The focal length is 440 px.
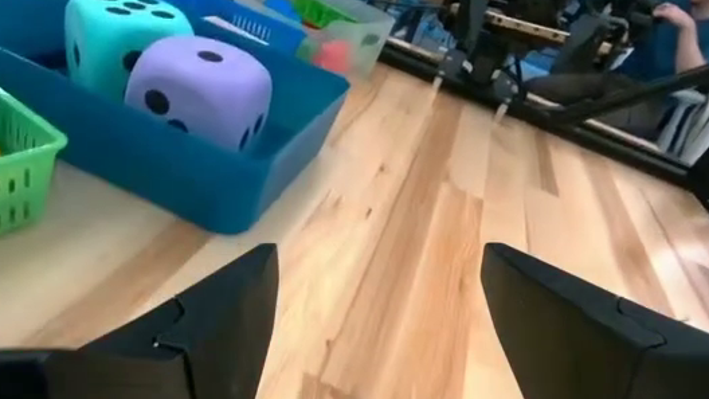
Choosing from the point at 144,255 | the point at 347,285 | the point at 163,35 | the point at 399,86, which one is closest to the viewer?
the point at 144,255

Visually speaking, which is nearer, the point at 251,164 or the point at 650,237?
the point at 251,164

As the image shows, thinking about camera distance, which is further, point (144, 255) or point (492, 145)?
point (492, 145)

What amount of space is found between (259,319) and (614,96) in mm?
682

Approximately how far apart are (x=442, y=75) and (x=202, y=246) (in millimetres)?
505

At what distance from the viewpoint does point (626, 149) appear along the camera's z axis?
659 mm

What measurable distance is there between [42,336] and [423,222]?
268 millimetres

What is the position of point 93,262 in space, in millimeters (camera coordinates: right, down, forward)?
(-144, 35, 236)

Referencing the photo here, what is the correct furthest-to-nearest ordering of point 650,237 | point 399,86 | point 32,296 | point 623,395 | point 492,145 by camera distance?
point 399,86, point 492,145, point 650,237, point 32,296, point 623,395

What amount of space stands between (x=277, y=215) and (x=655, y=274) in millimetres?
363

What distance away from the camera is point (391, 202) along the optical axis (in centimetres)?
37.8

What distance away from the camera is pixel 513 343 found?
93mm

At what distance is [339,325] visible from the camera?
0.254 m

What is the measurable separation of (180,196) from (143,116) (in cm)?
5.5

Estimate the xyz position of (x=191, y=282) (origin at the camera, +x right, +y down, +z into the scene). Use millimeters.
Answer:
(-93, 47, 246)

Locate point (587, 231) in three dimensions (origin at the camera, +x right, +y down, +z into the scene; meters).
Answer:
(0.237, 0.033, 0.445)

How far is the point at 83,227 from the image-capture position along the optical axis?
253mm

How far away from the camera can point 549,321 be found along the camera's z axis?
0.259 feet

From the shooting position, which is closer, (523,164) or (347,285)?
(347,285)

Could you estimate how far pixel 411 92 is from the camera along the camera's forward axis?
0.625 m

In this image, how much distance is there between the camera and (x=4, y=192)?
0.693 ft

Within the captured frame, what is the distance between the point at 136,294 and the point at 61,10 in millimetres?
281

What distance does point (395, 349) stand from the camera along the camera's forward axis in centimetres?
25.4
